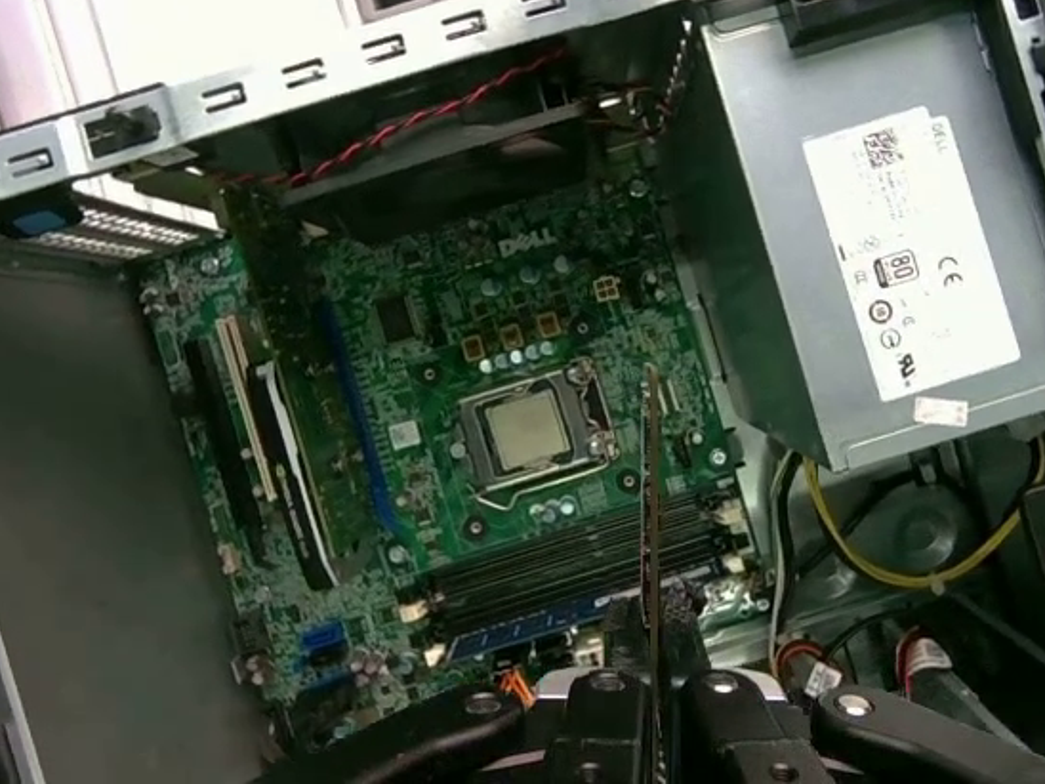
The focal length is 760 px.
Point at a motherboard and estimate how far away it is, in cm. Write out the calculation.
Position in the image: (410, 411)
Edges: (200, 487), (702, 362)
Size in pixels = sqrt((702 - 200)^2 + (487 - 362)^2) = 517 px
True size: about 24.3 cm
Depth = focal length * true size / size in pixels = 760 * 24.3 / 517 = 35.7 cm
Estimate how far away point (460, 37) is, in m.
0.199
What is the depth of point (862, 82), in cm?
21.5
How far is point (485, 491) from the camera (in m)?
0.351
